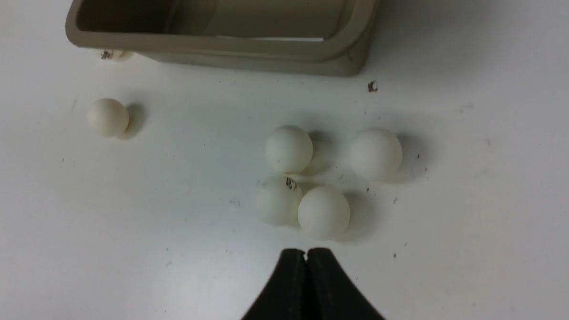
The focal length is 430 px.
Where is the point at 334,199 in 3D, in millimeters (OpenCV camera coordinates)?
(37, 30, 319)

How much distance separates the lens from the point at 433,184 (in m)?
0.324

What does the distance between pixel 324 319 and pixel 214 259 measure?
31.5 cm

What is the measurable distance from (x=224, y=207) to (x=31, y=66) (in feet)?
1.230

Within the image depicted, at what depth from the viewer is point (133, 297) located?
0.405 m

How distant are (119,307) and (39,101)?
297 mm

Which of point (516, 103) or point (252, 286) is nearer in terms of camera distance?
point (516, 103)

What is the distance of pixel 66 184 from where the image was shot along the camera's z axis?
1.593 feet

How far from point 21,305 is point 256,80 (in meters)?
0.343

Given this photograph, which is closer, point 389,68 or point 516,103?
point 516,103

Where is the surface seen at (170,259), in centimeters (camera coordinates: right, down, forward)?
(-10.6, 9.3, 40.1)

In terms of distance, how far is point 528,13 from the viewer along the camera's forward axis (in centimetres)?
33.4

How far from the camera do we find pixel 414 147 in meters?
0.339

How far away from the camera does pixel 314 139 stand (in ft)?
1.237

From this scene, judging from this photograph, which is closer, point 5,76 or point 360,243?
point 360,243

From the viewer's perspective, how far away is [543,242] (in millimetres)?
285

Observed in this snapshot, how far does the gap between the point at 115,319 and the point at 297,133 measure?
0.811ft

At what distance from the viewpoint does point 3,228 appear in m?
0.506

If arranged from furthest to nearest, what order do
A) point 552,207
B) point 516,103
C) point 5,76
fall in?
point 5,76, point 516,103, point 552,207

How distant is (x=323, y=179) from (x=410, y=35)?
14.3cm

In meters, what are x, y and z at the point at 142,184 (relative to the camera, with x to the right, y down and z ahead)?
(-0.145, 0.025, 0.442)

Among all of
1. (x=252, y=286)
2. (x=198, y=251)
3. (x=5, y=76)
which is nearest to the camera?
(x=252, y=286)

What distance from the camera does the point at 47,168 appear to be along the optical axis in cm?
50.7
